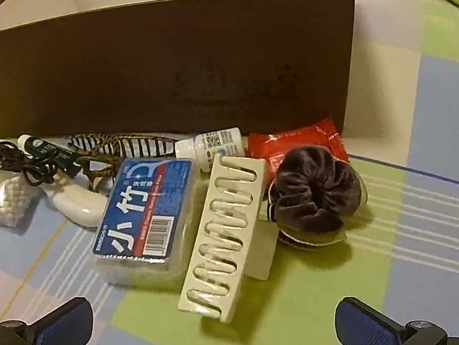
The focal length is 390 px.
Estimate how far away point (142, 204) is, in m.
0.23
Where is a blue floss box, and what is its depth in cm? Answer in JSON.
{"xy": [149, 221], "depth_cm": 22.5}
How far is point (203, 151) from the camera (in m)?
0.27
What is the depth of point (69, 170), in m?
0.29
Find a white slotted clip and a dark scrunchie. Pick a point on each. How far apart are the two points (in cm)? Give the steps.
White slotted clip: at (224, 240), depth: about 19.2 cm
Dark scrunchie: at (315, 195), depth: about 22.2 cm
Offset in the image plane: about 6.0 cm
Depth offset = 22.2 - 19.2 = 3.0 cm
Distance = sqrt(offset in the image plane^2 + depth offset^2) = sqrt(6.0^2 + 3.0^2) = 6.7 cm
